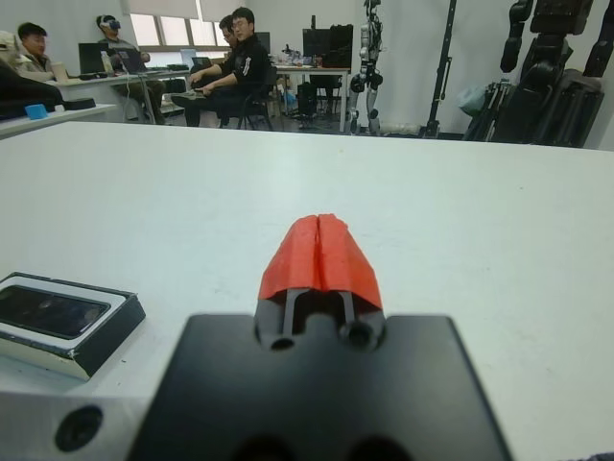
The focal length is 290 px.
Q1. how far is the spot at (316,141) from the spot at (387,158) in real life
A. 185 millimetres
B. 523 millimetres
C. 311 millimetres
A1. A

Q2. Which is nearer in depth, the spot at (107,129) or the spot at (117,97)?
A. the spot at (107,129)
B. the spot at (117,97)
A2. A

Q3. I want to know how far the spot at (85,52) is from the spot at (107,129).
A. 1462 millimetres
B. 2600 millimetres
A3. B

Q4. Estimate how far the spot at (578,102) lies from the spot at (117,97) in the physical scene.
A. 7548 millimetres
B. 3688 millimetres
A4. B

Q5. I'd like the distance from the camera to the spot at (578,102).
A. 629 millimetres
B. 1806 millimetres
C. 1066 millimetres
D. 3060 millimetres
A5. B

